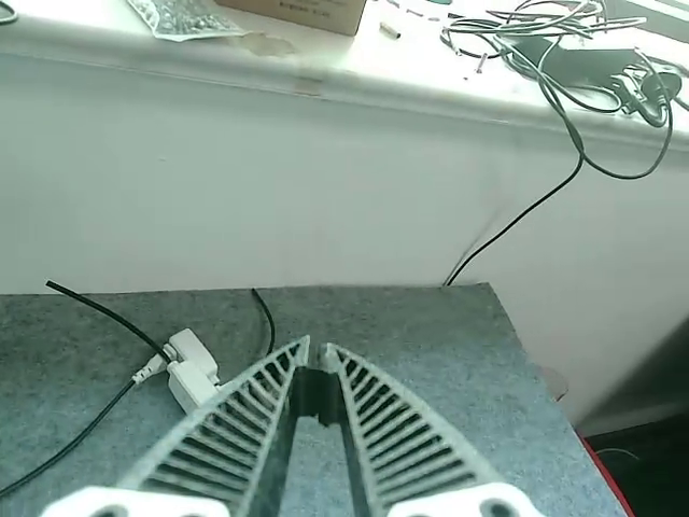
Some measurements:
How far from pixel 662,192 is pixel 129,250, in centimetres? Tell me briefly.
Pixel 129,250 and pixel 662,192 sit about 62 cm from each other.
So how far away from us is pixel 129,250 in this picture, in centimetres? Tell me briefly.
The z-distance from the camera to pixel 129,250 is 44 cm.
How far is pixel 585,22 from me, looking through this camera, in centimetres? Tell me briefly.
The range from the camera to pixel 585,22 is 47 cm.
So how far away from us is pixel 662,192 in this picture, in centimetres? Tell me briefly.
Pixel 662,192 has a depth from the camera of 62 cm.
Between pixel 419,317 and pixel 375,167, what's closest to the camera? Tell me briefly.
Depth-wise, of pixel 419,317 and pixel 375,167, the nearer is pixel 375,167.
What's the z-distance of pixel 399,373 from the camera, in centimetres? Tell me briefly.
The camera is separated from pixel 399,373 by 50 cm.
Compute the depth of pixel 362,240 in camera coordinates. [centimetres] Tell me briefly.
Pixel 362,240 appears at a camera distance of 52 cm.
How far would I have to move to get from pixel 585,22 to pixel 362,240 in a straight line, in centimetres? Tell me briefly.
distance from pixel 585,22 to pixel 362,240 is roughly 31 cm
